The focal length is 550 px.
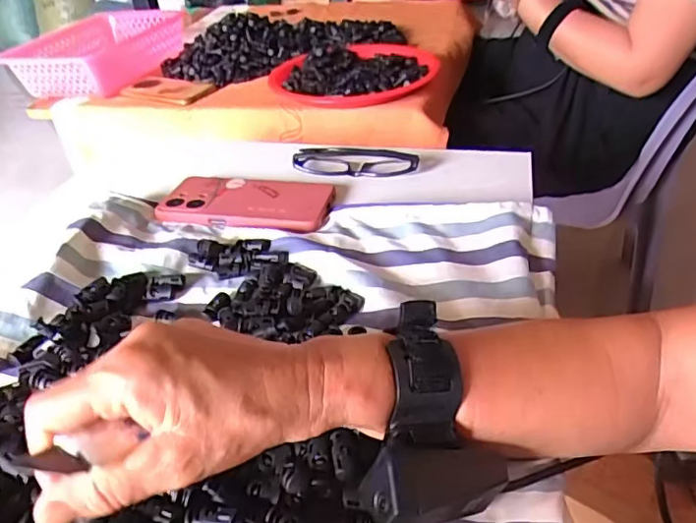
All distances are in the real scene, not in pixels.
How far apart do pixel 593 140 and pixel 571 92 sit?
0.265 ft

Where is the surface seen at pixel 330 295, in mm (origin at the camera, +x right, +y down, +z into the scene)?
(-13, 26, 429)

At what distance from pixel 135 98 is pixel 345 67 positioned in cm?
35.6

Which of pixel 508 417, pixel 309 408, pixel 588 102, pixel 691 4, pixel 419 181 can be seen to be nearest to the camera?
pixel 309 408

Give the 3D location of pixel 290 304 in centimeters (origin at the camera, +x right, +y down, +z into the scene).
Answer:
(-4.2, 3.1, 40.6)

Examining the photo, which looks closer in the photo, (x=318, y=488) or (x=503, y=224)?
(x=318, y=488)

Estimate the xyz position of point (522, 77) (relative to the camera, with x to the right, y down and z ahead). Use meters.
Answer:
(0.293, -0.310, 0.929)

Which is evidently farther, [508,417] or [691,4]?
[691,4]

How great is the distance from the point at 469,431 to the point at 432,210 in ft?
0.822

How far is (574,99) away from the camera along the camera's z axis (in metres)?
0.855

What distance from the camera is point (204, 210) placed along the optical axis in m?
0.539

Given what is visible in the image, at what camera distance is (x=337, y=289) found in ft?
1.423

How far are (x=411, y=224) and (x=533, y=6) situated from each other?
1.862 ft

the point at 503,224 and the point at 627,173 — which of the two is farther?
the point at 627,173

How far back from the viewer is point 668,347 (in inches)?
11.97

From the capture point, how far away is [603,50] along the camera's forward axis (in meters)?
0.793

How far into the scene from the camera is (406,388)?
0.268m

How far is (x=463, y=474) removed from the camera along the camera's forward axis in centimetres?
27.1

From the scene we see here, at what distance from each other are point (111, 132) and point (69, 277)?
50.2cm

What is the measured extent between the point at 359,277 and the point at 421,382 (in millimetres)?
171

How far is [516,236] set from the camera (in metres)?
0.452

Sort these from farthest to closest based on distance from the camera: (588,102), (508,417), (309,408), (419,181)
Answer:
1. (588,102)
2. (419,181)
3. (508,417)
4. (309,408)

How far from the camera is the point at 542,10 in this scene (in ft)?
2.884
